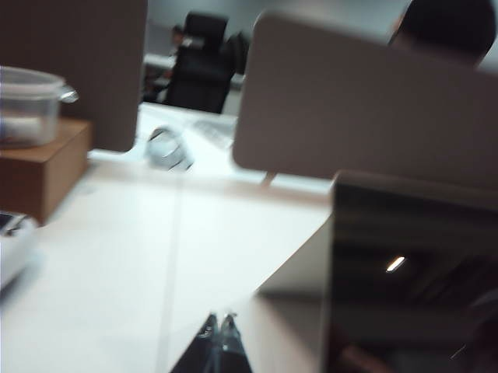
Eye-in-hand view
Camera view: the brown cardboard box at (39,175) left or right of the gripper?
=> left
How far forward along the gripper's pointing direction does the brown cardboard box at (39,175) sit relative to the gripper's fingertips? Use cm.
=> 33.3 centimetres
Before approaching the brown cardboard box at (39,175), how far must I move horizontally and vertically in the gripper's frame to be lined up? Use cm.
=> 26.7 centimetres left / 12.5 centimetres down
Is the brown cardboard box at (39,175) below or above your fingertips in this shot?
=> above
